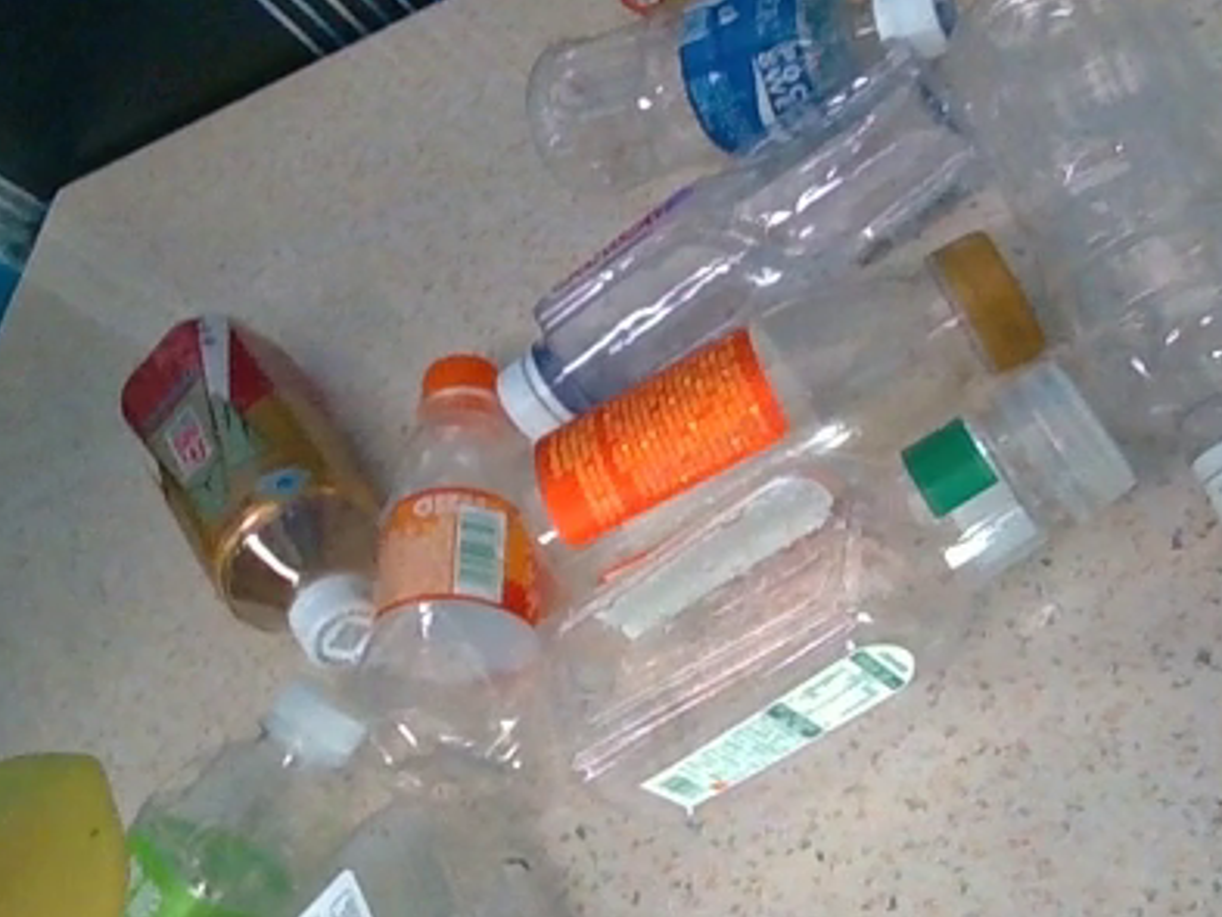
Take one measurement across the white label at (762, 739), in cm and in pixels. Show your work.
Actual span ≈ 7.5 cm
Endpoints: (667, 797), (907, 653)
Apparent span = √((907 − 667)² + (797 − 653)²) = 280 px
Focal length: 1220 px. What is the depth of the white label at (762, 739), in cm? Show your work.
Distance = focal length × actual span / apparent span = 1220 × 7.5 / 280 = 32.7 cm
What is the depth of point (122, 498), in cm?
60.6
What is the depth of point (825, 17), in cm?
41.2
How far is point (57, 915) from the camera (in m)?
0.085
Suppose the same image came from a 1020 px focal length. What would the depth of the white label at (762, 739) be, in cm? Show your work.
Distance = focal length × actual span / apparent span = 1020 × 7.5 / 280 = 27.3 cm
